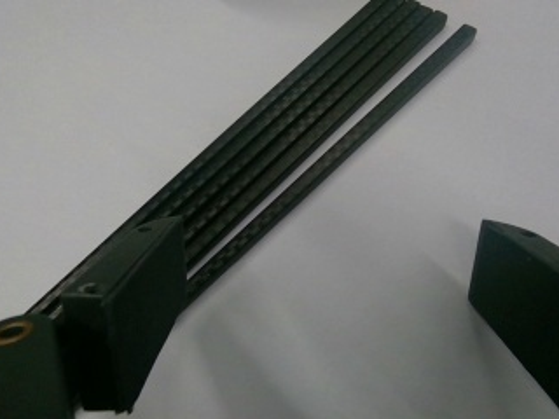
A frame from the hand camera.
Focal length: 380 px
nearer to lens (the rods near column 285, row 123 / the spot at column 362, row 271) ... spot at column 362, row 271
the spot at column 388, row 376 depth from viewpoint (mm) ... 98
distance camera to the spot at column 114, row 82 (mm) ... 161
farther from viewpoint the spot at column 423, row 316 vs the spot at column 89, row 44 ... spot at column 89, row 44
